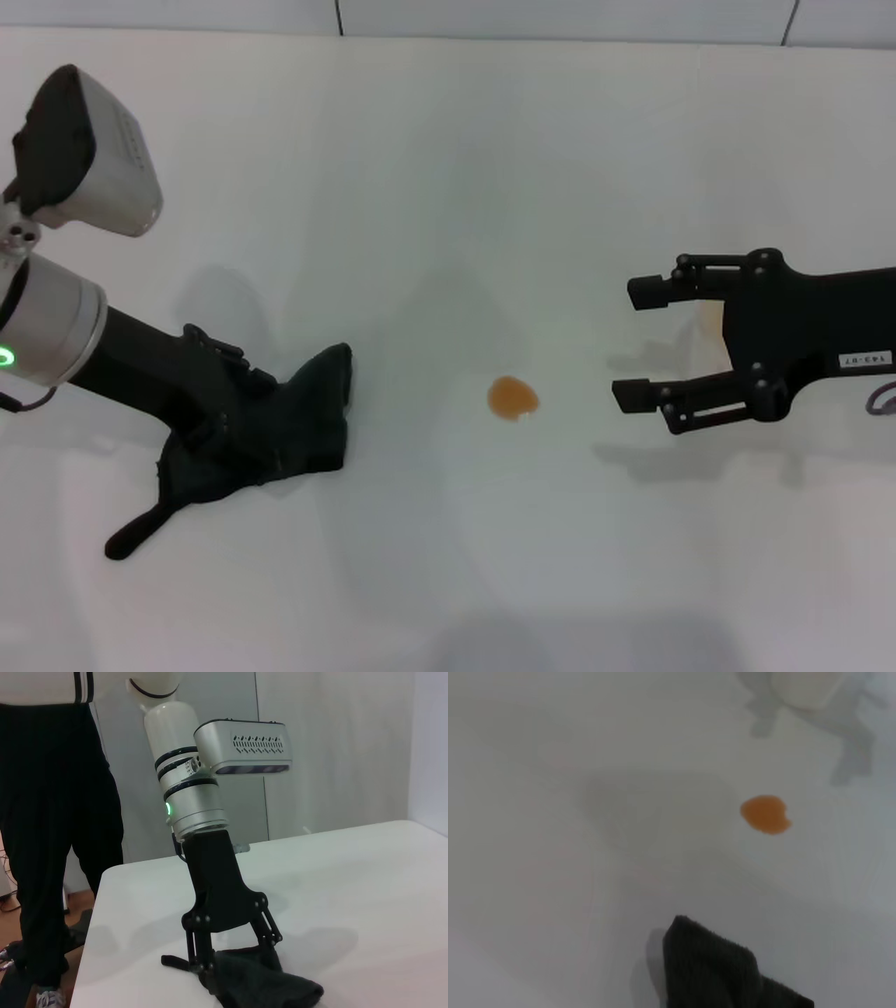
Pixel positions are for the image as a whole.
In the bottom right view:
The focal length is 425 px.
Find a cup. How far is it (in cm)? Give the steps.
Location: (805, 686)
Edge pixels: (775, 691), (836, 691)
Span in pixels = 836 - 775 = 61 px
Real span ≈ 4.8 cm
Depth = focal length × real span / span in pixels = 425 × 4.8 / 61 = 33.4 cm
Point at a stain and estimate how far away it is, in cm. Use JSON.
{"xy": [766, 813], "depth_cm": 28.9}
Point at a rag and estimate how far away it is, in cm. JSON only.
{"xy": [718, 969], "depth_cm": 19.5}
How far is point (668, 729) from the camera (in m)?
0.316
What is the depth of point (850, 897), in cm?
26.5
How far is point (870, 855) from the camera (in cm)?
28.7
